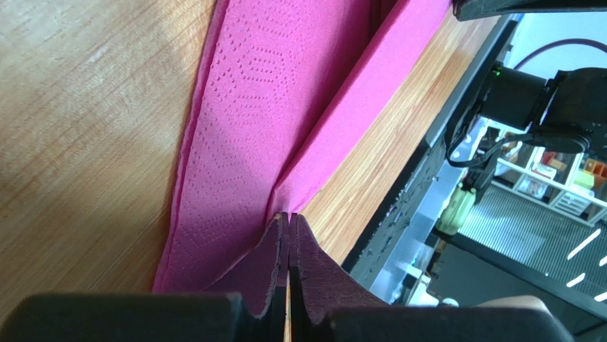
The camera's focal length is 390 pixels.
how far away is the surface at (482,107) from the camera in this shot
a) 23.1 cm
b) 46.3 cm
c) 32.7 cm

b

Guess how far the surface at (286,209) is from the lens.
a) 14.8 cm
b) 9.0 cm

a

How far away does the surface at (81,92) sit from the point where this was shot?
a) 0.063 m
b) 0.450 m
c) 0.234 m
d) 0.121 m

a

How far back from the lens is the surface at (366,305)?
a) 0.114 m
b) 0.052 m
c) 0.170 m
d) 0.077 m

d

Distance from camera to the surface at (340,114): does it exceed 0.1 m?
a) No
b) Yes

b

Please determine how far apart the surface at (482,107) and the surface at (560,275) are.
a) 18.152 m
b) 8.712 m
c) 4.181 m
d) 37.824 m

c

